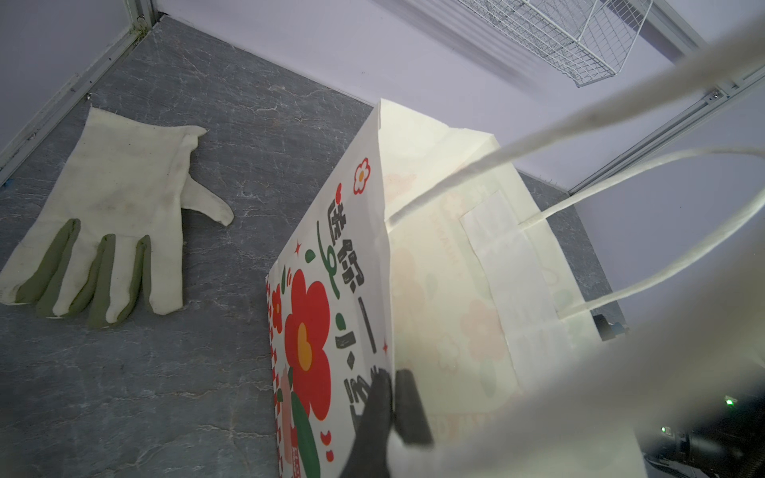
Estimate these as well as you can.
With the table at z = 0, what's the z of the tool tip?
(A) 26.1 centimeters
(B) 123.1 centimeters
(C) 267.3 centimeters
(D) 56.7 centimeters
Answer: (A)
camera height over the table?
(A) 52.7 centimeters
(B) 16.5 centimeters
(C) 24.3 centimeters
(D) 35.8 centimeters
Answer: (D)
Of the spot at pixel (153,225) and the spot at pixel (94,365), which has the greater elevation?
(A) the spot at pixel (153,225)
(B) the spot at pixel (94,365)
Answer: (A)
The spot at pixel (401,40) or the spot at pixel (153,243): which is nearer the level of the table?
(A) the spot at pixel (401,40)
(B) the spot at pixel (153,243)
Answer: (B)
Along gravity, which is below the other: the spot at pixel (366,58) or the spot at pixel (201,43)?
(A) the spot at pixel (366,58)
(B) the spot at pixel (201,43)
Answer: (B)
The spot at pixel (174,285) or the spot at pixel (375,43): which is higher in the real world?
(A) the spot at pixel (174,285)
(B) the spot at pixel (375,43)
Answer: (B)
